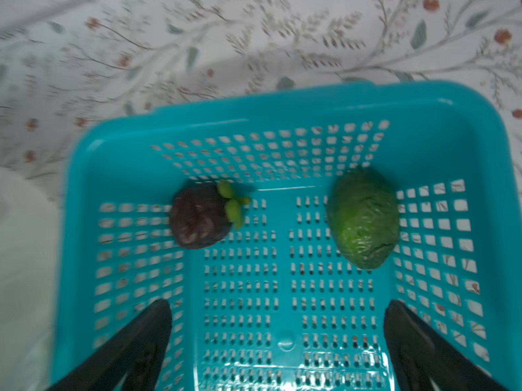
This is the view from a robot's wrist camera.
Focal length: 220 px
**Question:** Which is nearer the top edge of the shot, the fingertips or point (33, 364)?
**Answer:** the fingertips

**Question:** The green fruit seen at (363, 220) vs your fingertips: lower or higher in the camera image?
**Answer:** higher

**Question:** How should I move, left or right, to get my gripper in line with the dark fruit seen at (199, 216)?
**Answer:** left

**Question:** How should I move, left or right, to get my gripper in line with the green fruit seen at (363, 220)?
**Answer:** right

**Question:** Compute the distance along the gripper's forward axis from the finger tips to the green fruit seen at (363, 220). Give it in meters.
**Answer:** 0.079 meters

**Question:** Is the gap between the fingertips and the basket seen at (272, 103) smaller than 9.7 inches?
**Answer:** yes

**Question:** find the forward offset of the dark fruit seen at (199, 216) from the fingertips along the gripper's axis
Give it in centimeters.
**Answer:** 10.1 centimeters

